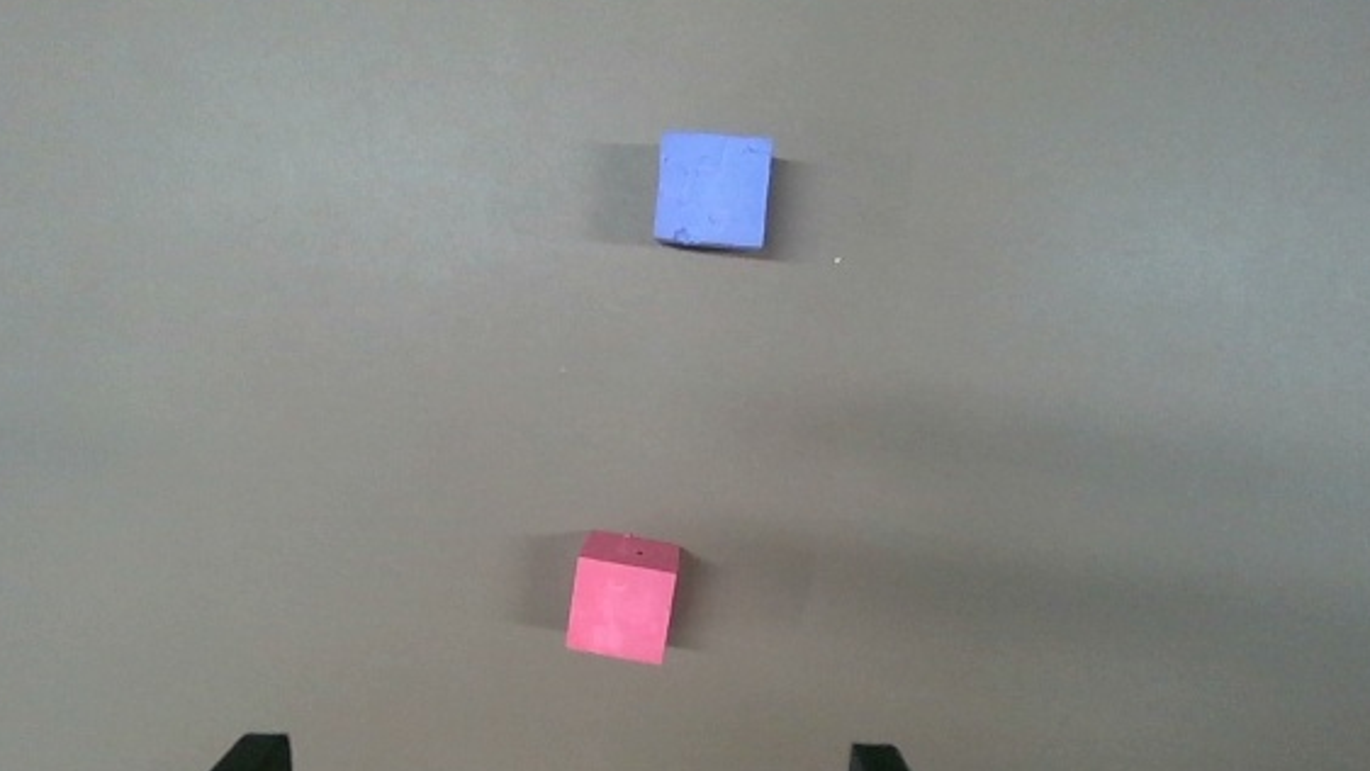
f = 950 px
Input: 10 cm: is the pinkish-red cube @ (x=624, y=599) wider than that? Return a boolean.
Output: false
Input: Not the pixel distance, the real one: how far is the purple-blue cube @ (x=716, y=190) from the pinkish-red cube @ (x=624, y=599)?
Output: 9.6 in
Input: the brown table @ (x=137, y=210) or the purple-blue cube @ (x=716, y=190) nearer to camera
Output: the purple-blue cube
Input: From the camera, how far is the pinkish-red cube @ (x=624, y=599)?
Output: 22.3 in
